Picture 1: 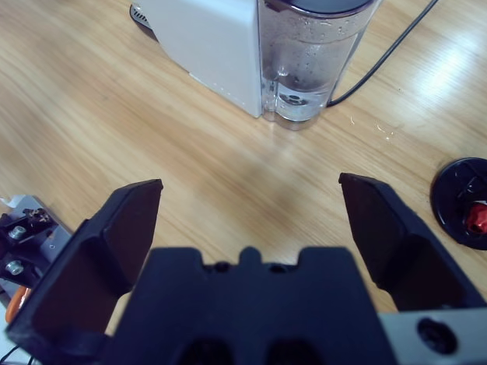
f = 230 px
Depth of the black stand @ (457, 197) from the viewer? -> 26 cm.
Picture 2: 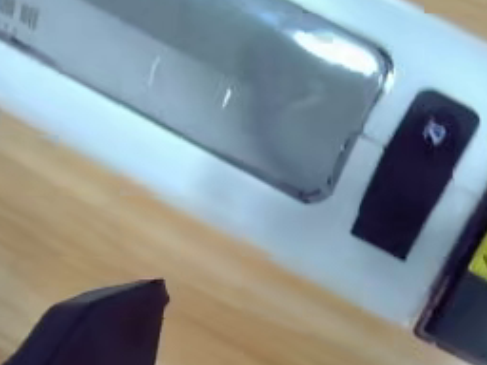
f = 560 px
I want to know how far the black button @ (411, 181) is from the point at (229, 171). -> 6 cm.
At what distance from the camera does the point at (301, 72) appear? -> 18 cm.
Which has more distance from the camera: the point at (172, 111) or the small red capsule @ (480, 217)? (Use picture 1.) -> The point at (172, 111).
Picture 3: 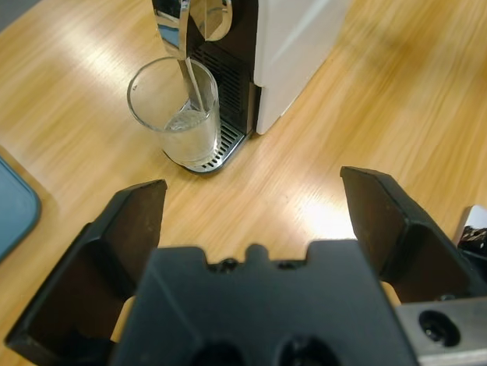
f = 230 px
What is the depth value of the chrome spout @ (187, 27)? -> 15 cm.
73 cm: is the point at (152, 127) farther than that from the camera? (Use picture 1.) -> No.
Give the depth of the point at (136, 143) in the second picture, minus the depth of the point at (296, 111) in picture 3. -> -12 cm.
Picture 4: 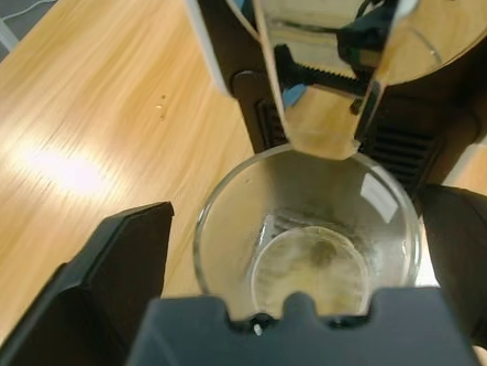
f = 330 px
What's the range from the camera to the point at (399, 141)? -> 12 cm.
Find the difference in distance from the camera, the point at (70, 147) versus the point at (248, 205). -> 17 cm.
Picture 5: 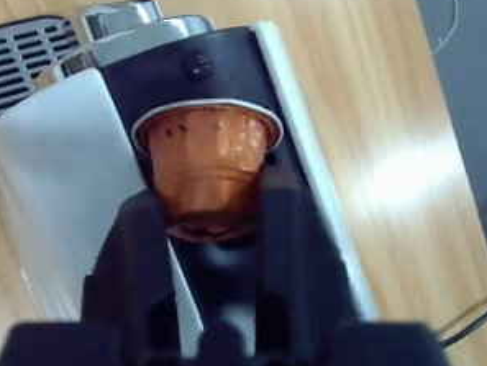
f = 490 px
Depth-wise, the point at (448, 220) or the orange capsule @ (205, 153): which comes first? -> The orange capsule @ (205, 153).
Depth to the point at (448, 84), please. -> 168 cm.
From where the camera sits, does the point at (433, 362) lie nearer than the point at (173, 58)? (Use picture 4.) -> Yes.
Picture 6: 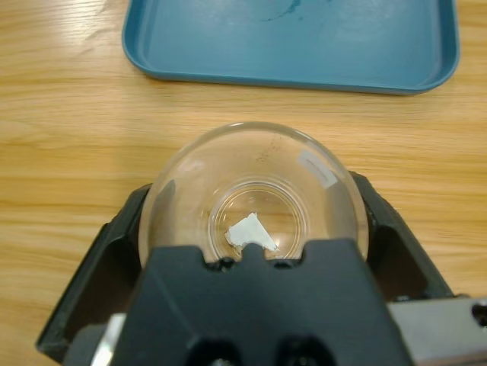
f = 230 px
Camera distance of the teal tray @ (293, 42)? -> 17 cm.
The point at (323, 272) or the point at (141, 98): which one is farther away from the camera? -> The point at (141, 98).
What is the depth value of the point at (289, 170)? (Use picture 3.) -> 30 cm.
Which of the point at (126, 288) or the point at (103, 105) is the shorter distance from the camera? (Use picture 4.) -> The point at (126, 288).
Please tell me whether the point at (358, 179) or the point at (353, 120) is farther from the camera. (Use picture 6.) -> The point at (353, 120).
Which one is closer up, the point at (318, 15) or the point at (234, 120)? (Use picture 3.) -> The point at (318, 15).
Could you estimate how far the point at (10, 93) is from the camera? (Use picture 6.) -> 18 cm.
